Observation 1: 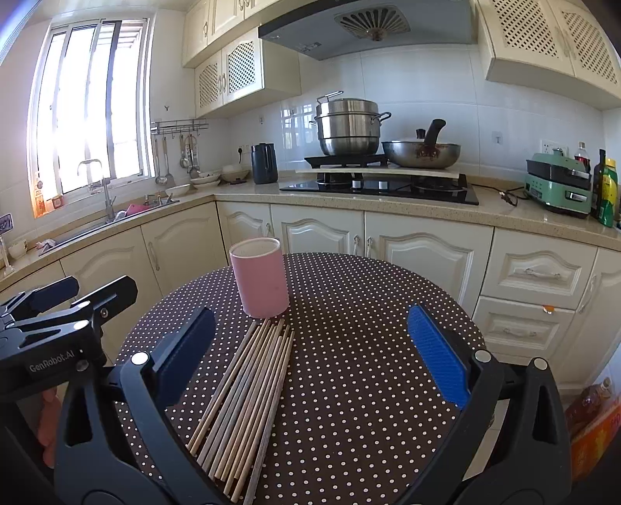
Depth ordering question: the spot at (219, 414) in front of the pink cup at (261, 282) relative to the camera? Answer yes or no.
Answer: Yes.
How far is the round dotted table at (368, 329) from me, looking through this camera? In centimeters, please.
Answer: 32.3 centimetres.
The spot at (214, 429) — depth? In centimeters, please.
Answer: 17.5 centimetres.
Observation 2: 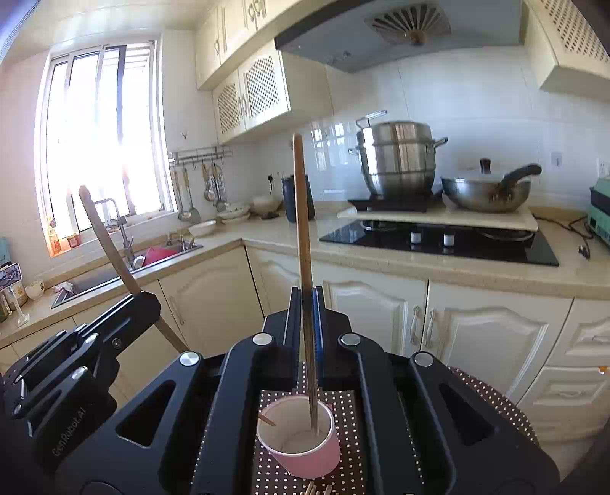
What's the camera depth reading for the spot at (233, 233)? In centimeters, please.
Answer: 117.4 centimetres.
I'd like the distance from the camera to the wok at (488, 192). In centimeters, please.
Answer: 46.6 centimetres.
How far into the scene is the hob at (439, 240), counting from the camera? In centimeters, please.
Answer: 60.7 centimetres.
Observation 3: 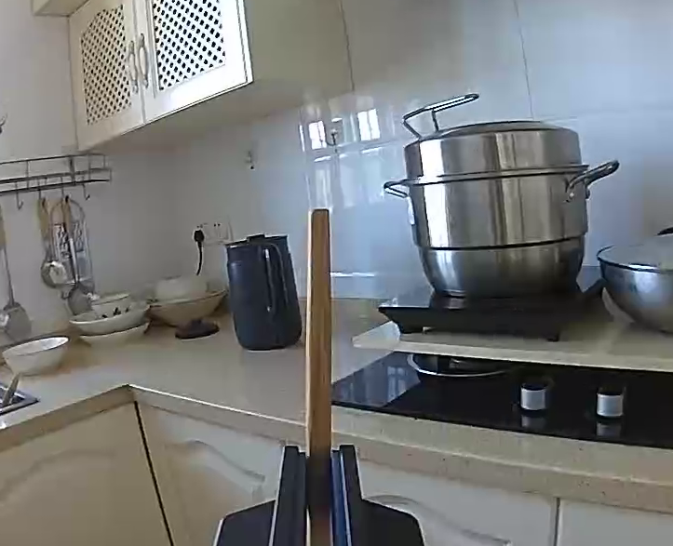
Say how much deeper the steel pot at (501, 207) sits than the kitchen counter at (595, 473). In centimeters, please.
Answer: 23.9 centimetres.
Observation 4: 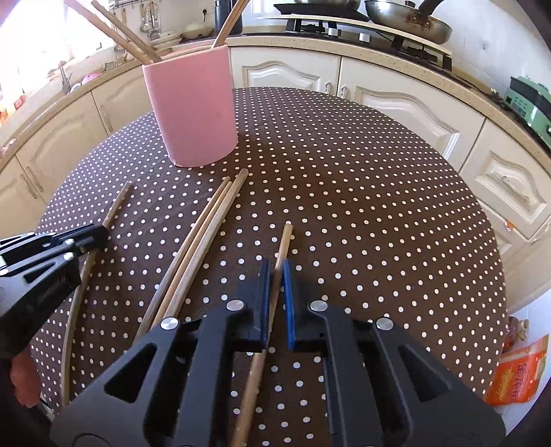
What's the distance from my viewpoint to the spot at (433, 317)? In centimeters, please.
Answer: 10.2 centimetres.
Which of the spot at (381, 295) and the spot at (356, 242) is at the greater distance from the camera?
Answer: The spot at (356, 242).
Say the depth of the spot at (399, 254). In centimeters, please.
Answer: 13.6 centimetres.
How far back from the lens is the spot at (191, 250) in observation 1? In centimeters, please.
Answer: 110.0 centimetres.
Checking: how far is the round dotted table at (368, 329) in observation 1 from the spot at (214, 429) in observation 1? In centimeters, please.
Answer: 24.5 centimetres.
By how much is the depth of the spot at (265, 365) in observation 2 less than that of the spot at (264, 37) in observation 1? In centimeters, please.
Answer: 70.8 centimetres.
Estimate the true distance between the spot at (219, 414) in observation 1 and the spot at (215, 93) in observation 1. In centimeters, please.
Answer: 168.6 centimetres.
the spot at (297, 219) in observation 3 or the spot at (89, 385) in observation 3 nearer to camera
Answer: The spot at (89, 385) in observation 3.
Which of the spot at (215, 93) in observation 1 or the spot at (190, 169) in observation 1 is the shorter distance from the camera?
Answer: The spot at (215, 93) in observation 1.
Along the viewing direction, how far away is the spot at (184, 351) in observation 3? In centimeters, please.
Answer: 125.4 centimetres.
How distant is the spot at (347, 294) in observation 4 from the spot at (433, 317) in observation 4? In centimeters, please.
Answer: 6.9 centimetres.
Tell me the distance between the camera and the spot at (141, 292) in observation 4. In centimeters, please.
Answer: 11.6 centimetres.
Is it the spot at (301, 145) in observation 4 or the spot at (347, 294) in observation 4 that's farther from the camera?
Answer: The spot at (301, 145) in observation 4.
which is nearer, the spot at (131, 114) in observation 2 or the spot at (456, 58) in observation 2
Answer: The spot at (456, 58) in observation 2.
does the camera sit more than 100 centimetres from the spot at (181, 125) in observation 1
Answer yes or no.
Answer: Yes.
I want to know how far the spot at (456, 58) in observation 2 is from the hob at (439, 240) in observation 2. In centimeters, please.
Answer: 81.7 centimetres.
